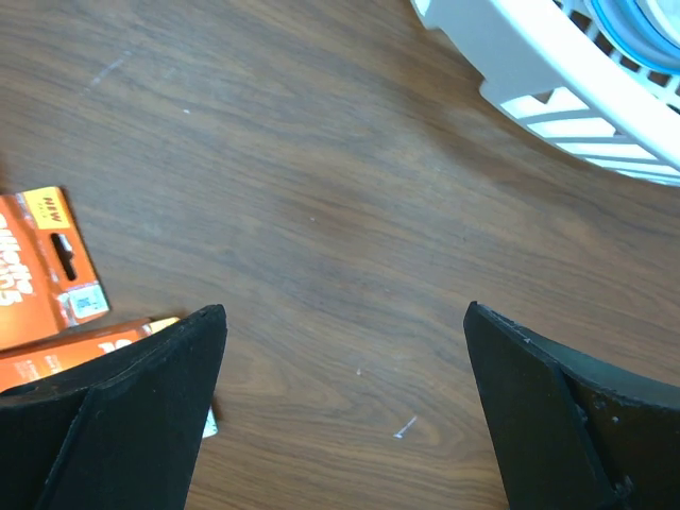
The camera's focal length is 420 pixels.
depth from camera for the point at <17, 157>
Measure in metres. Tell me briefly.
0.288 m from the camera.
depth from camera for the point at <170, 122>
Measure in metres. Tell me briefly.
0.284 m from the camera.
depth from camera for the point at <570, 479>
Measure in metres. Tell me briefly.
0.080 m from the camera.
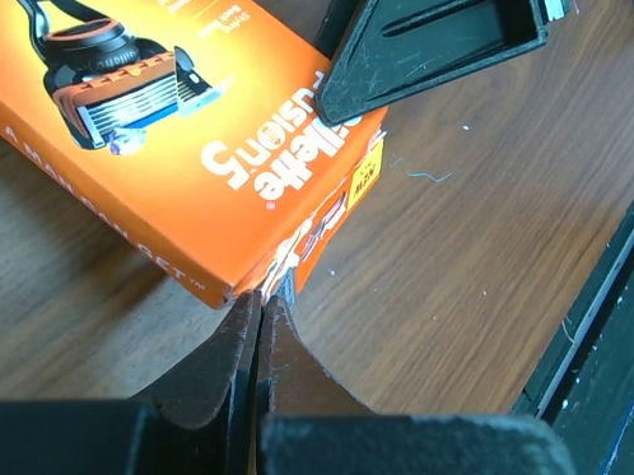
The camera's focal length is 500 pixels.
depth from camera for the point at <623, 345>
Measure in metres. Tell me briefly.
0.412 m from the camera.
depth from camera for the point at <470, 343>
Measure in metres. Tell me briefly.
0.320 m from the camera.
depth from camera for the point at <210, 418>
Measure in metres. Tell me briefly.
0.062 m from the camera.
